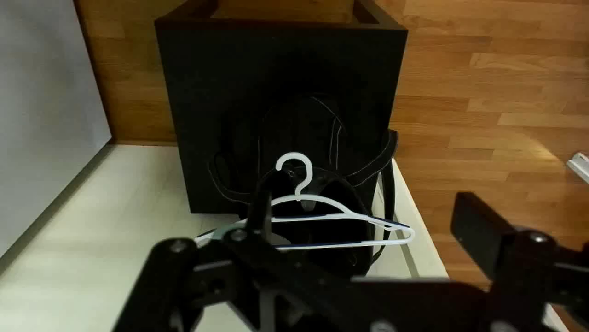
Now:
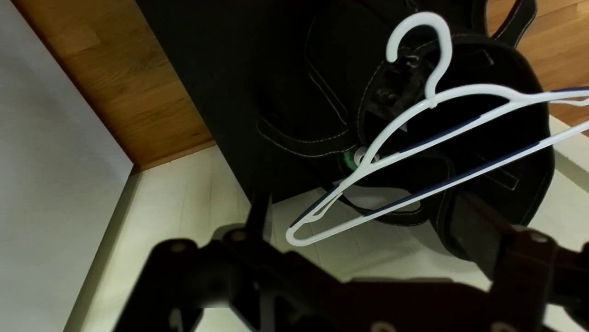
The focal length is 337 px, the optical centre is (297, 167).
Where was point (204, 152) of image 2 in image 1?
[173, 149]
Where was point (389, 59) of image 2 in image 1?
[276, 168]
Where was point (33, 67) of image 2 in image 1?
[64, 41]
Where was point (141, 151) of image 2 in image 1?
[123, 128]
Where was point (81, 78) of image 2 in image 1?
[97, 56]
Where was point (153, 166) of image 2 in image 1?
[127, 143]
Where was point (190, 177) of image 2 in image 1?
[153, 166]
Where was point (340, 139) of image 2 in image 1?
[246, 195]
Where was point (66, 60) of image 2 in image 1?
[92, 39]
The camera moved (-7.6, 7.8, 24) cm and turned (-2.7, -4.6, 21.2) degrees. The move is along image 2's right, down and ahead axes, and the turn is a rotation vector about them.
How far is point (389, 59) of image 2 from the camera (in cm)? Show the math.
Same point in image 1: (276, 168)
Lens distortion: small
Without the rotation = (276, 168) rotated by (2.7, 4.6, -21.2) degrees = (301, 155)
Parallax in y = 155 - 59 = 96 px
Pixels from centre = 155 - 167 = -12 px
Depth = (focal length × move down - pixels from centre × move ahead) / parallax = (337 × 7.8 - (-12) × 24) / 96 = (2628.6 - (-288)) / 96 = 2916.6 / 96 = 30.4 cm
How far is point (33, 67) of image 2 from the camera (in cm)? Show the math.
Same point in image 1: (64, 41)
Lens distortion: small
Without the rotation = (64, 41) rotated by (2.7, 4.6, -21.2) degrees = (68, 115)
Parallax in y = 115 - 67 = 48 px
Pixels from centre = 115 - 167 = -52 px
Depth = (focal length × move down - pixels from centre × move ahead) / parallax = (337 × 7.8 - (-52) × 24) / 48 = (2628.6 - (-1248)) / 48 = 3876.6 / 48 = 80.8 cm
